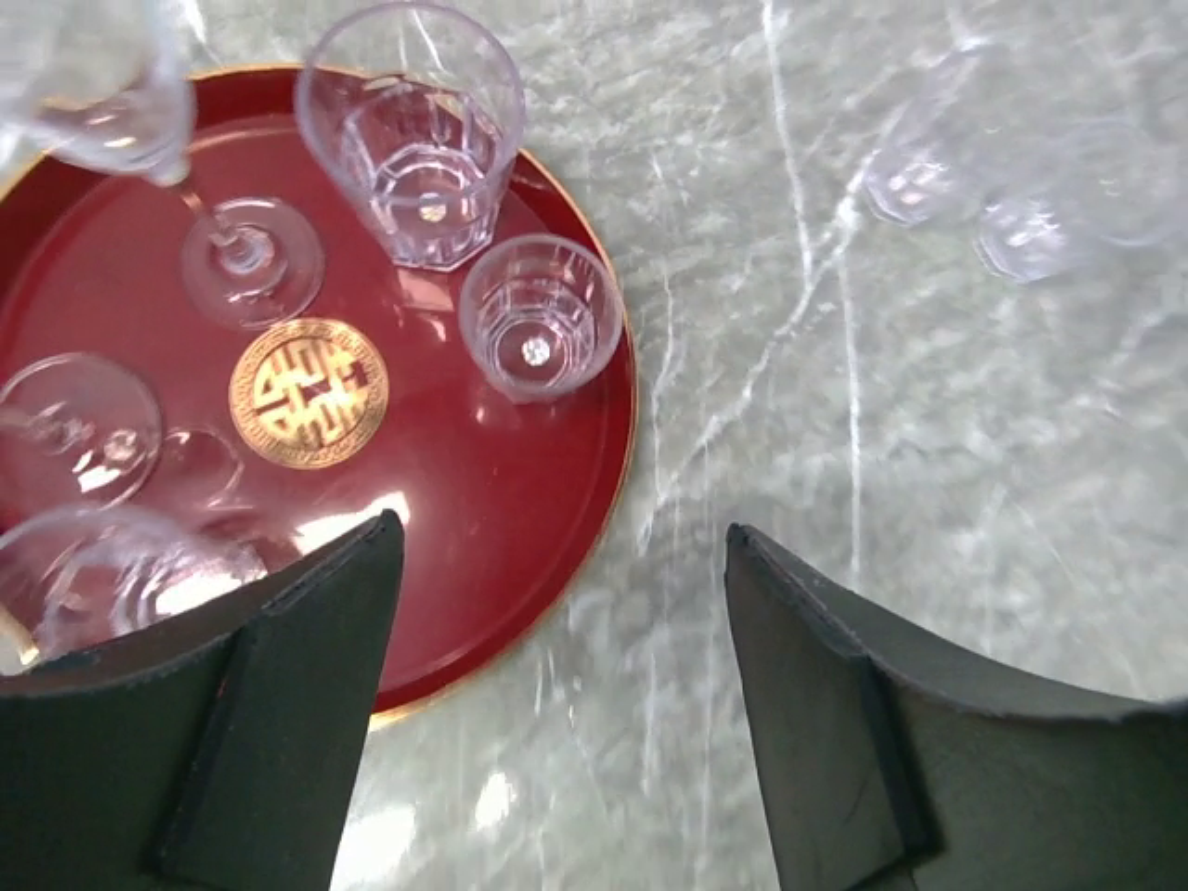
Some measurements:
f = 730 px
Question: Is the measured width of the gold emblem at pixel <307, 390> below 4.5 cm?
Answer: Nope

Question: Which side is the tray at pixel <502, 500> on compared to the gold emblem at pixel <307, 390> in the image, right or left?
Answer: right

Question: For moving the tall tumbler at pixel <426, 140> to the short tumbler at pixel <541, 316>, state the direction in the image: up or down.
Answer: down

Question: Which way, left or right, should the gold emblem at pixel <307, 390> be dragged across the image to reach the short tumbler at pixel <541, 316>?
Answer: right

Question: Tell me whether the tray at pixel <502, 500> needs to go down or up in the image to reach the short tumbler at pixel <541, 316>.
Answer: up

Question: Judging by the image, which way, down or up, should the tall tumbler at pixel <426, 140> go to reach the gold emblem at pixel <307, 390>?
Answer: down

